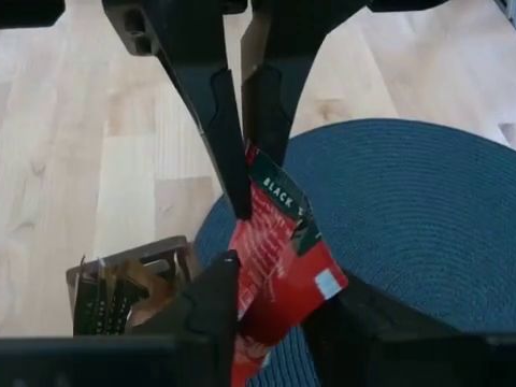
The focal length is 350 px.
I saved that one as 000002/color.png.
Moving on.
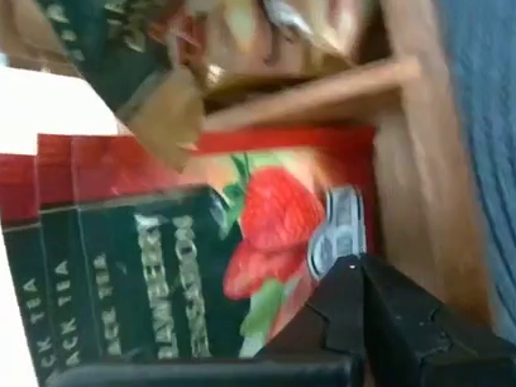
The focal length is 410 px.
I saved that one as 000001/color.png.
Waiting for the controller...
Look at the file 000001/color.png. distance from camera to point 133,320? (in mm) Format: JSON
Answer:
{"value_mm": 106}
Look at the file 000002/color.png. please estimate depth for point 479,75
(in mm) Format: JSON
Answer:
{"value_mm": 387}
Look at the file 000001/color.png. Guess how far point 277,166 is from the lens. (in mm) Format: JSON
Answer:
{"value_mm": 103}
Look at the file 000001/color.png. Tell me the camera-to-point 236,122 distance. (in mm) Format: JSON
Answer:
{"value_mm": 102}
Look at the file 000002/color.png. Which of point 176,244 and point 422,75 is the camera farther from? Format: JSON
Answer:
{"value": "point 422,75"}
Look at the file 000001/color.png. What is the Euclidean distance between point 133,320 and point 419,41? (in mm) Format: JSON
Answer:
{"value_mm": 95}
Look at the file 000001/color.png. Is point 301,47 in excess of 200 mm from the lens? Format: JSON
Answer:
{"value": false}
